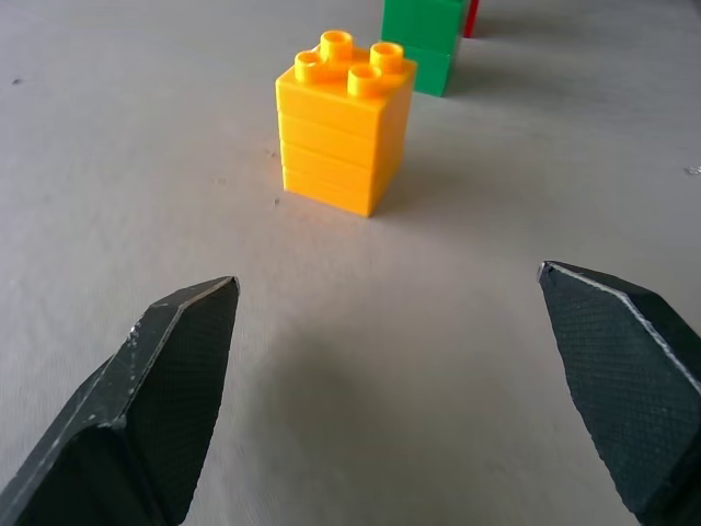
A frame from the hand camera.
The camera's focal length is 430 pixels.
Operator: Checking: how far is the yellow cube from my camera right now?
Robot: Around 4.9 inches.
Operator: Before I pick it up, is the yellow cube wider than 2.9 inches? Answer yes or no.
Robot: No
